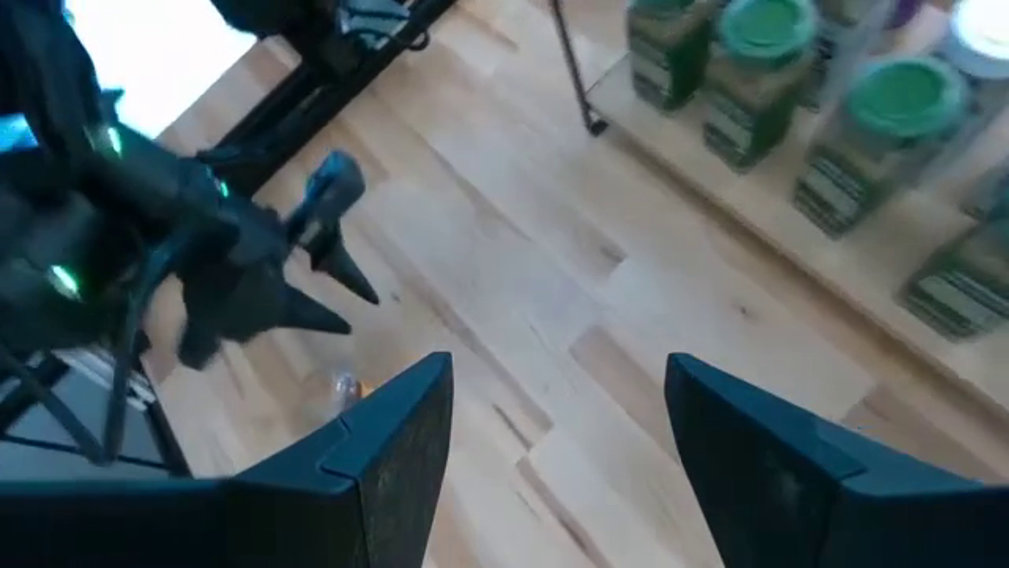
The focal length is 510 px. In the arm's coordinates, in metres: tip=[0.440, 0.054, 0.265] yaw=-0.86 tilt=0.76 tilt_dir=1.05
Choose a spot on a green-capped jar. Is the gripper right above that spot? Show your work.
Green-capped jar: pixel (762, 57)
Going straight down, the gripper lands at: (651, 441)
Error right in the image ≈ 0.081 m
Error up in the image ≈ 0.177 m
Image right, in the arm's axes = (cos(yaw), sin(yaw)) = (cos(-0.86), sin(-0.86)) = (0.652, -0.758)
Image up, in the arm's axes = (-sin(yaw), cos(yaw)) = (0.758, 0.652)
Move = error right × image right + error up × image up = 0.081 × (0.652, -0.758) + 0.177 × (0.758, 0.652) = (0.187, 0.054) m
Goal = tip + move = (0.440, 0.054) + (0.187, 0.054) = (0.627, 0.108) m
Distance to move = √(0.187² + 0.054²) = 0.195 m
Lined up (within 0.02 m)? 0.195 ≥ 0.02, so no
